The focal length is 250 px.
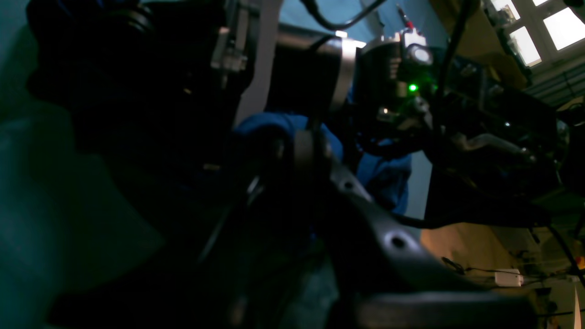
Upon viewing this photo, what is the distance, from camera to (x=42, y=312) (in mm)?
138

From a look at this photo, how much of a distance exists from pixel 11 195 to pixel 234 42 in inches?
6.38

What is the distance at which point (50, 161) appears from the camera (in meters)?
0.160

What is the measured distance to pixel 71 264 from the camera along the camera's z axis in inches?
5.96

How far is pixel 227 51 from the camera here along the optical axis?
0.152 meters

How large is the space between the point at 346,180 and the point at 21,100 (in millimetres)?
216

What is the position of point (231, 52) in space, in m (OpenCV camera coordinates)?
(-0.040, -0.071, 0.153)

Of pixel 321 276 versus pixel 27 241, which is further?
pixel 321 276

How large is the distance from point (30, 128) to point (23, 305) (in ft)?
0.354

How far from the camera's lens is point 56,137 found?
0.541 feet

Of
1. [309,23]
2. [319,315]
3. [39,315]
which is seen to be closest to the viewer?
[39,315]

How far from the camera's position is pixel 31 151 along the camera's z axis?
0.509ft

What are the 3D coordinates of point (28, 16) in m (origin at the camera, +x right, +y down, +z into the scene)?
(-0.187, -0.105, 0.167)

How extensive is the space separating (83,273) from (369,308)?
0.188m

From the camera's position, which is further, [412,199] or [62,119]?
[412,199]

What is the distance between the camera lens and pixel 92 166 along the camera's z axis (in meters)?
0.172

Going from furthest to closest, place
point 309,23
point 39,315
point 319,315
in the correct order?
1. point 309,23
2. point 319,315
3. point 39,315

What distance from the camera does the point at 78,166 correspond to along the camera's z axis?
0.168 meters

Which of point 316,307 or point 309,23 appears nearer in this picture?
point 316,307

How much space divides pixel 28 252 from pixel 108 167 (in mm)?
65

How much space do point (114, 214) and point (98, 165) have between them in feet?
0.121

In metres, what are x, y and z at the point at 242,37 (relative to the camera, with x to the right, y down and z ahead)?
(-0.034, -0.080, 0.153)

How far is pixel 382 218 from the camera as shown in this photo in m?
0.071
